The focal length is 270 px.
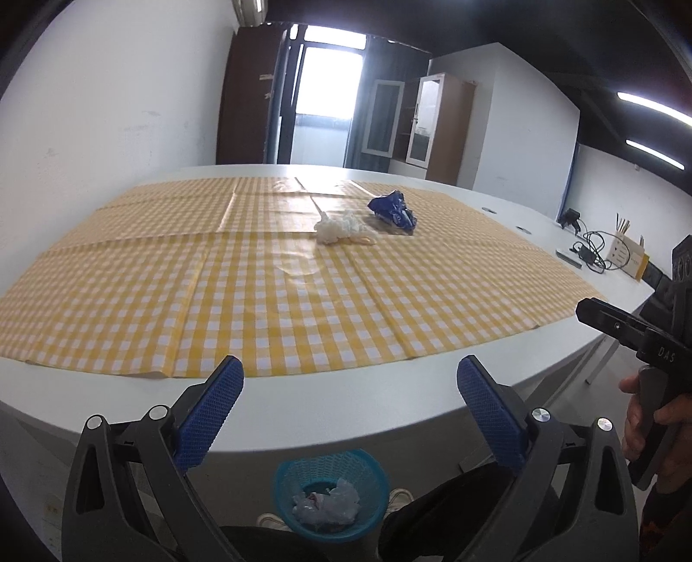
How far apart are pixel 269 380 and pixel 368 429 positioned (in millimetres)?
76

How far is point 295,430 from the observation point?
0.14 metres

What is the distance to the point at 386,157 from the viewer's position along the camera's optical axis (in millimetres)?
3167

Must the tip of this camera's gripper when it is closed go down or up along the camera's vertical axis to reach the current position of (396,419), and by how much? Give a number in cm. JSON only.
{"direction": "down", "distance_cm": 5.4}

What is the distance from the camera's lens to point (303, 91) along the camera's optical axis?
2.87 meters

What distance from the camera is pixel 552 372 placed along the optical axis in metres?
0.23

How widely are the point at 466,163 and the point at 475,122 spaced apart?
486 millimetres

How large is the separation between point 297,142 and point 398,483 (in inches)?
151.41

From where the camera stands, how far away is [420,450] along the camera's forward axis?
815 millimetres

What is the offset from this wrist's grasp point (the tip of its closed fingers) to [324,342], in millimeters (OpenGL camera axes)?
(-20, -11, -84)

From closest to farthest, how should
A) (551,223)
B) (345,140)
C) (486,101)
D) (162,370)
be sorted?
(162,370) → (551,223) → (486,101) → (345,140)

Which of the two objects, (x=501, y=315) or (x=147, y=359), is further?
(x=501, y=315)

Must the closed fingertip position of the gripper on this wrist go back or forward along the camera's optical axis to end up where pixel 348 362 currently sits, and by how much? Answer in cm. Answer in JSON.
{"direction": "forward", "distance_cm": 6.9}

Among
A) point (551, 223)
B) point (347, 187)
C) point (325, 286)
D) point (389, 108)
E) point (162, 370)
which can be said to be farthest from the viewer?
point (389, 108)

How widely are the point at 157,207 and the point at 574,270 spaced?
1.06 m

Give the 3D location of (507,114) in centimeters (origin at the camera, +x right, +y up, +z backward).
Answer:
(163.9, 178.7, -197.1)

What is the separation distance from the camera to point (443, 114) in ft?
7.06

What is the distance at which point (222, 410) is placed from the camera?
0.294 feet

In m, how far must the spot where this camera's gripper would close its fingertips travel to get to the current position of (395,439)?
0.08

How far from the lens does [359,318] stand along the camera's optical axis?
0.815 ft

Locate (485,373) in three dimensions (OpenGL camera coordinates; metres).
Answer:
(0.054, -0.035, -0.091)

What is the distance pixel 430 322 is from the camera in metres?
0.26

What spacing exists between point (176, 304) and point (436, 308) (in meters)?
0.27

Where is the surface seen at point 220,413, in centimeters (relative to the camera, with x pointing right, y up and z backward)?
(-5.1, -5.0, -8.7)

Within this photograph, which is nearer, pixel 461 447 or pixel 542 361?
pixel 542 361

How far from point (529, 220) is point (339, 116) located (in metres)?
3.15

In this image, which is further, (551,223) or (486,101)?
(486,101)
